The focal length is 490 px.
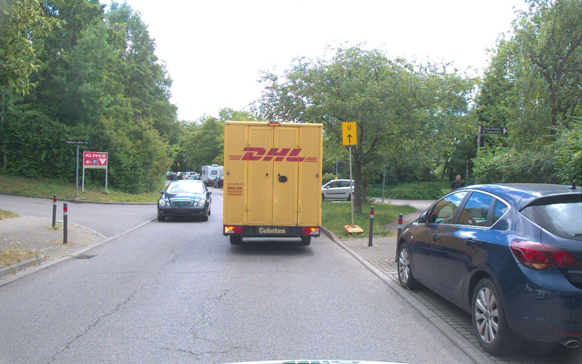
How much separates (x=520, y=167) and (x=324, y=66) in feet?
23.0

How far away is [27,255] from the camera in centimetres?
857

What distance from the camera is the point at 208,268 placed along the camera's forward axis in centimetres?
837

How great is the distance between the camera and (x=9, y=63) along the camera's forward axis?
7032 millimetres

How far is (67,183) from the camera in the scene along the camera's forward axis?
2596 centimetres

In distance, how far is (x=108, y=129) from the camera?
26848 mm

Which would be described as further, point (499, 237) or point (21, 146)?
point (21, 146)

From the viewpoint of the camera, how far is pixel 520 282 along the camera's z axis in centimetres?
397

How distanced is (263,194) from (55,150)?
19.2 metres

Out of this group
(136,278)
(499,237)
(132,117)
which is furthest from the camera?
(132,117)

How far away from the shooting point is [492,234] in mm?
4623

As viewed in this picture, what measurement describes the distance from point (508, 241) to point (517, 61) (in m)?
13.3

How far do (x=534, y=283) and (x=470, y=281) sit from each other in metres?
1.07

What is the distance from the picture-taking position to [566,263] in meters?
3.79

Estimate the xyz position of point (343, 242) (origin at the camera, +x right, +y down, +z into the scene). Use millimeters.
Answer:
(1168, 1481, 12000)

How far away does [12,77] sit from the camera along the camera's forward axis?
6932mm

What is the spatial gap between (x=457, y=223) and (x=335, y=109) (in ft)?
35.1

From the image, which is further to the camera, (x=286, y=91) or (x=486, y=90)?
(x=486, y=90)

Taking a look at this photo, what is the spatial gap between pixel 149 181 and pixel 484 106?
2164cm

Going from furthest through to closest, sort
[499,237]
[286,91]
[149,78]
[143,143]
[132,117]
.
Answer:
[149,78] → [132,117] → [143,143] → [286,91] → [499,237]

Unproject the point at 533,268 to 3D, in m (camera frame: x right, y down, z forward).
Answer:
(1.89, 0.68, 3.89)

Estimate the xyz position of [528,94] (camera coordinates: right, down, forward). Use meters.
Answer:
(7.36, -2.53, 15.47)

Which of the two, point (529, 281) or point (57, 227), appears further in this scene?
point (57, 227)
